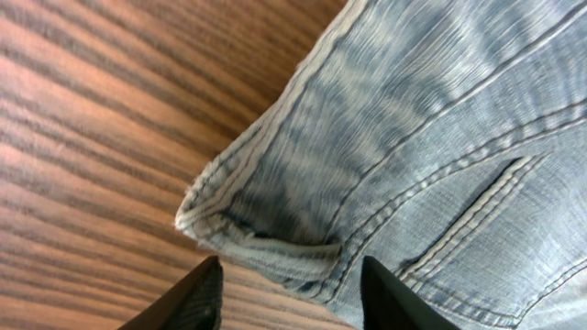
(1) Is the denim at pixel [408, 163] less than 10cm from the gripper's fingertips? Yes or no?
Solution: yes
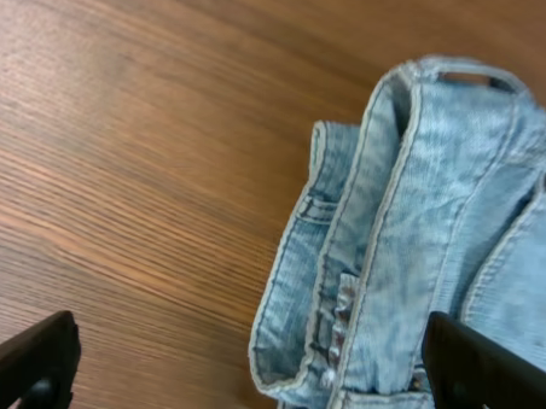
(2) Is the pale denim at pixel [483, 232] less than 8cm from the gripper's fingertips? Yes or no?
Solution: no
